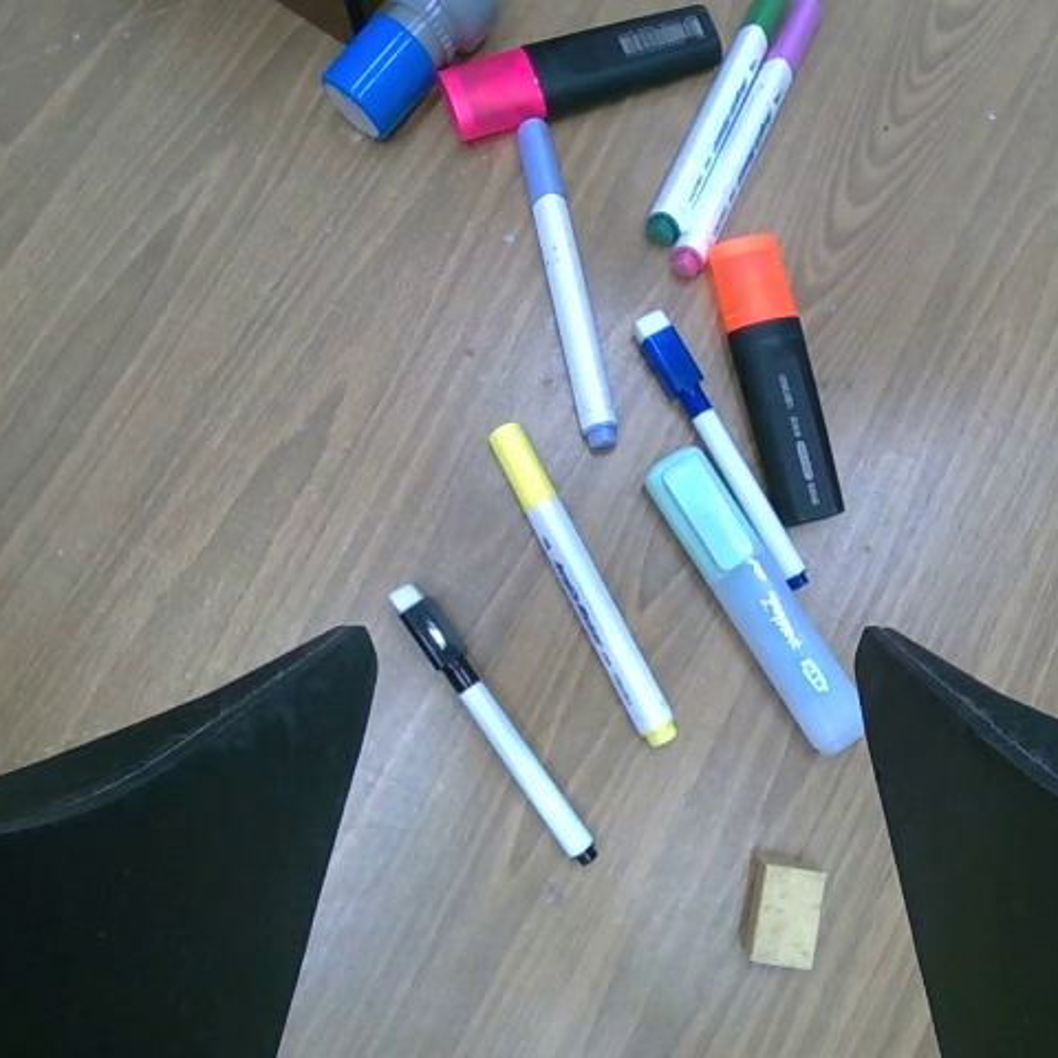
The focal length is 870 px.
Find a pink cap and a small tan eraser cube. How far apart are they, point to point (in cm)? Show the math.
Pink cap: at (494, 93), depth ≈ 30.6 cm
Small tan eraser cube: at (787, 893), depth ≈ 28.9 cm
Difference across the image ≈ 29.6 cm
Depth difference = 30.6 - 28.9 = 1.7 cm
Distance = sqrt(difference across the image^2 + depth difference^2) = sqrt(29.6^2 + 1.7^2) = 29.6 cm
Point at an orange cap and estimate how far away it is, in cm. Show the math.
Position in the image: (748, 265)
Edges: (741, 239), (761, 320)
Apparent size = sqrt((761 - 741)^2 + (320 - 239)^2) = 83 px
Physical size ≈ 3.1 cm
Depth = focal length * physical size / apparent size = 870 * 3.1 / 83 = 32.5 cm
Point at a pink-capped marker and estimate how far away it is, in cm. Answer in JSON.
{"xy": [792, 45], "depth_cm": 33.0}
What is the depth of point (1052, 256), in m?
0.34
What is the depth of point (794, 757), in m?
0.31
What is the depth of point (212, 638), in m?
0.29
